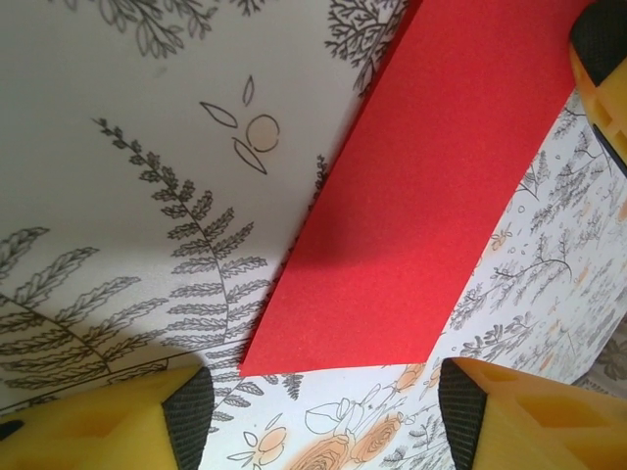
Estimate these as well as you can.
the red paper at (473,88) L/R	right
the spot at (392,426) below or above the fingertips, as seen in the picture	below
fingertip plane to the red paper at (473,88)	4.5 centimetres
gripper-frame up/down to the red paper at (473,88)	up: 6.2 centimetres
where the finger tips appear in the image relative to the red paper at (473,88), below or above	below
